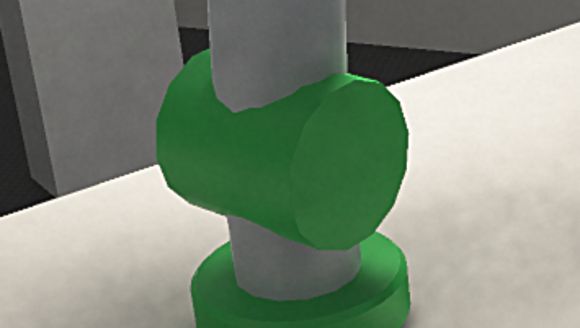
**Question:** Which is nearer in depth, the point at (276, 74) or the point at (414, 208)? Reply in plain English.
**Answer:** Going with the point at (276, 74).

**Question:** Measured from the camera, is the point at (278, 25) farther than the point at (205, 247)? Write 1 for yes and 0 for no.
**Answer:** 0

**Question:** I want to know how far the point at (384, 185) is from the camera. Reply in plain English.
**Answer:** That's 99.6 centimetres.

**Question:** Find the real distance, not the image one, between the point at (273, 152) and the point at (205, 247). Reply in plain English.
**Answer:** They're about 23.1 centimetres apart.

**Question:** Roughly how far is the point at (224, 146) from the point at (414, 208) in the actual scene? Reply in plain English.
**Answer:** About 24.6 centimetres apart.

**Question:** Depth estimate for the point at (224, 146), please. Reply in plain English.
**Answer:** About 96.7 centimetres from the camera.

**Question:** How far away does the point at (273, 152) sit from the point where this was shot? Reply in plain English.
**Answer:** Looks like 94.1 centimetres.

